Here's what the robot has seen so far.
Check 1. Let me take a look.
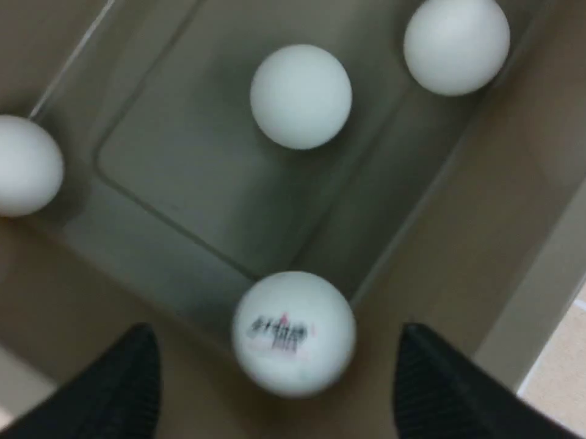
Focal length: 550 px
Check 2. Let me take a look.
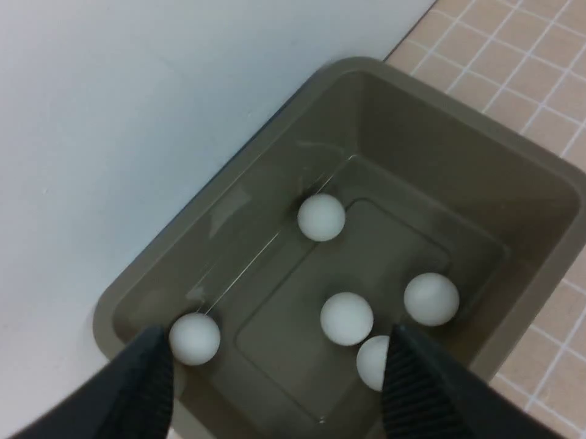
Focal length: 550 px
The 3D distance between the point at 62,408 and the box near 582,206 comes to 0.377 m.
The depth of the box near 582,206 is 0.379 m.
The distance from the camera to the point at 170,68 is 0.314 m.
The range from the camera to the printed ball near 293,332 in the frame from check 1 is 0.179 m.
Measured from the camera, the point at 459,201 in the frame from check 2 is 0.473 m away.
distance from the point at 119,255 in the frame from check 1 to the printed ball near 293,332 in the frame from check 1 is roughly 0.094 m
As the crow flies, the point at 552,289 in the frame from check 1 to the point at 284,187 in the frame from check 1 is 0.121 m.
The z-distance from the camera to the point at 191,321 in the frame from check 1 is 0.231 m.
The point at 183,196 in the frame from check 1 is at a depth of 0.237 m.
